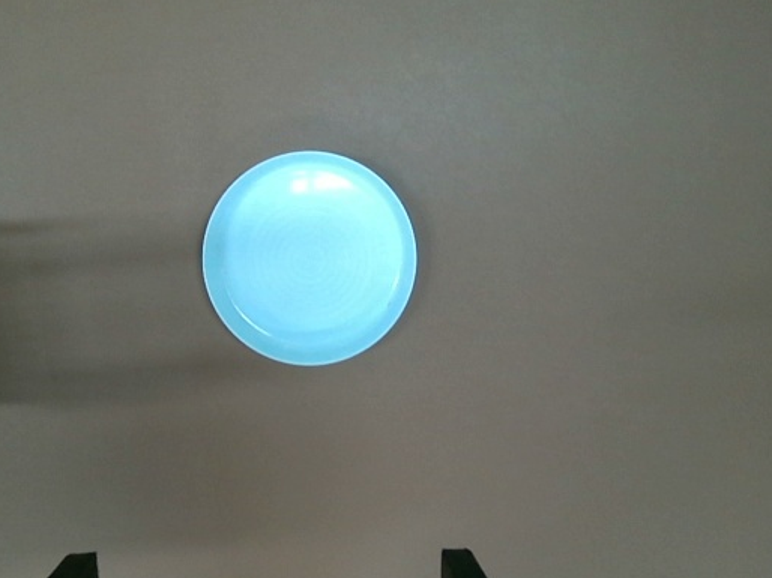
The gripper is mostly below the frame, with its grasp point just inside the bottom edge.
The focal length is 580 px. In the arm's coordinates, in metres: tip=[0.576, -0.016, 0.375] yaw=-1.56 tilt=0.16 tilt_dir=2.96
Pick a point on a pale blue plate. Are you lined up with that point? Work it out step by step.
Pale blue plate: at (310, 239)
Where the gripper would land: (305, 302)
Gap right in the picture ≈ 0.006 m
Gap up in the picture ≈ 0.057 m
Picture right, in the arm's axes = (cos(yaw), sin(yaw)) = (cos(-1.56), sin(-1.56)) = (0.011, -1.000)
Picture up, in the arm's axes = (-sin(yaw), cos(yaw)) = (1.000, 0.011)
Move = gap right × picture right + gap up × picture up = 0.006 × (0.011, -1.000) + 0.057 × (1.000, 0.011) = (0.057, -0.005) m
Goal = tip + move = (0.576, -0.016) + (0.057, -0.005) = (0.633, -0.021) m
Distance to move = √(0.057² + (-0.005)²) = 0.057 m
Lined up (within 0.02 m)? 0.057 ≥ 0.02, so no
